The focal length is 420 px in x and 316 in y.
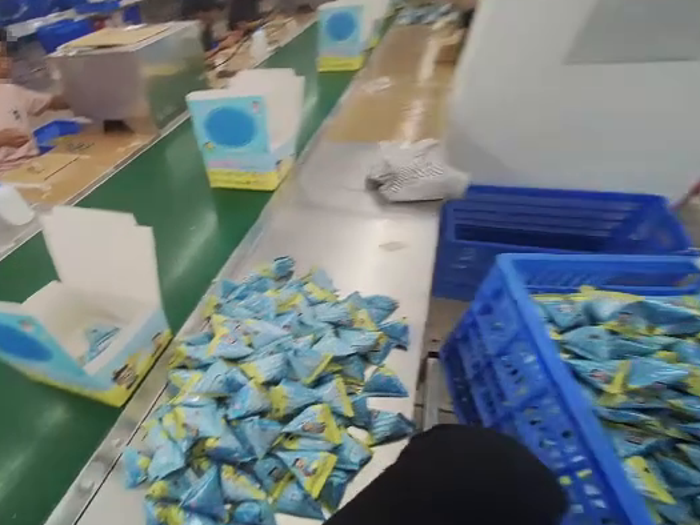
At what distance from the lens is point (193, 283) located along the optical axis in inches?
56.67

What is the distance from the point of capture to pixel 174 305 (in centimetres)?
143.3

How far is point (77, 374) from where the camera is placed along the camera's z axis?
1.705 feet

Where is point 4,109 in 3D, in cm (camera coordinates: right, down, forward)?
(-138.0, -85.8, 138.4)

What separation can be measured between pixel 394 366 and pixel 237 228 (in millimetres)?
822

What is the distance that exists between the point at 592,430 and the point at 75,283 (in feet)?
2.521

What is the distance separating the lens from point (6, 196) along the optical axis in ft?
3.038

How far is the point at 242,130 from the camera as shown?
1075 millimetres

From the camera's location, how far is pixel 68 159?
1.457 metres

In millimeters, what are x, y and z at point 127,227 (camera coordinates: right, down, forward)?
(-316, -70, 545)

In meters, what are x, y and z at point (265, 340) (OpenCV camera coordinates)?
(-0.132, 0.165, 0.654)

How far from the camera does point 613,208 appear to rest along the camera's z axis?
191.4cm

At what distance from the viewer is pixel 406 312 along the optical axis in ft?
2.933

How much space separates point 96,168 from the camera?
1.381 meters
